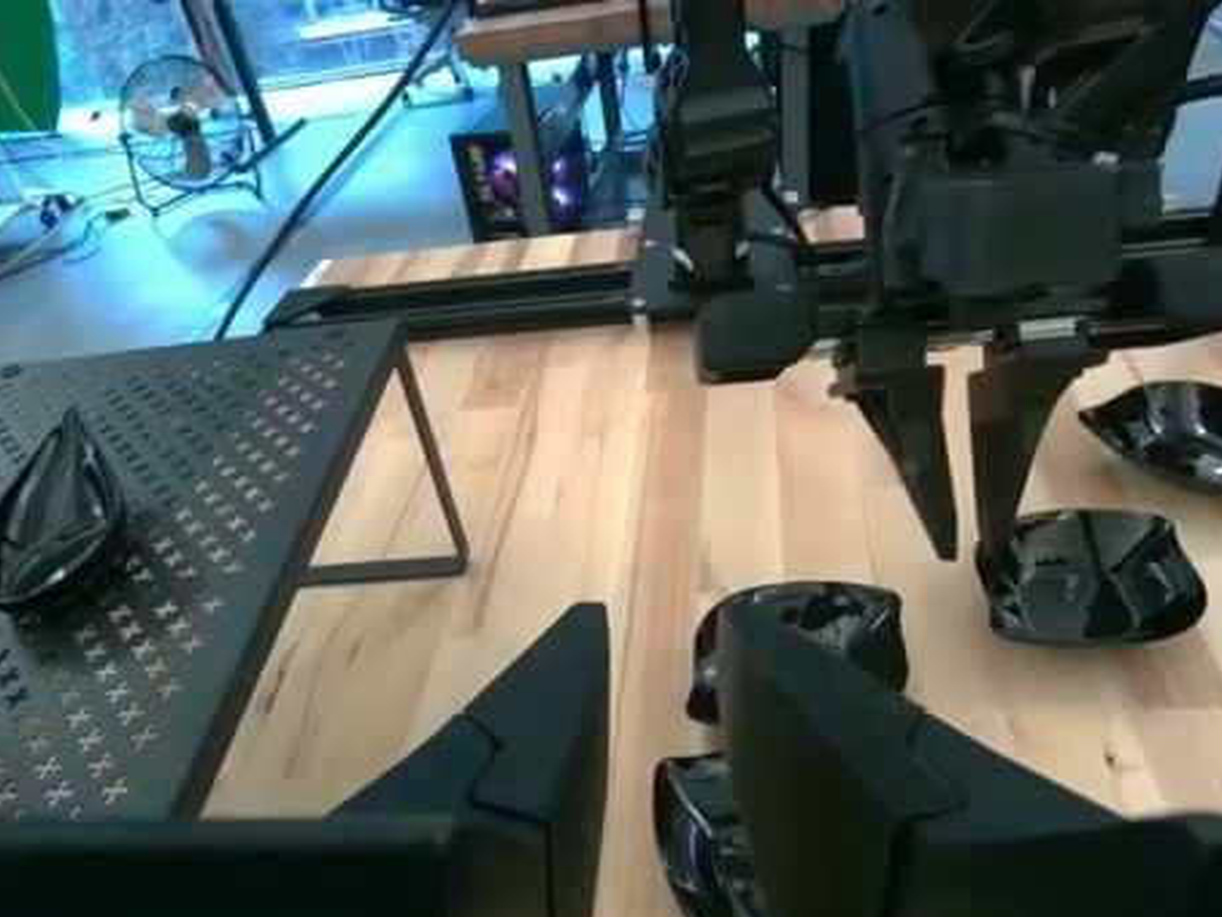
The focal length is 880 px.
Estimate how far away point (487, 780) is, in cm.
6.3
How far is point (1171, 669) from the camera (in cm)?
37.0
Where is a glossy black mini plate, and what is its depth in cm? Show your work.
Pixel: (1088, 577)
Edge pixels: (983, 583), (1196, 572)
Size in pixels = sqrt((1196 - 983)^2 + (583 - 572)^2) = 213 px
Real size ≈ 8.9 cm
Depth = focal length * real size / size in pixels = 880 * 8.9 / 213 = 36.8 cm
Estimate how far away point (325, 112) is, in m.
4.59
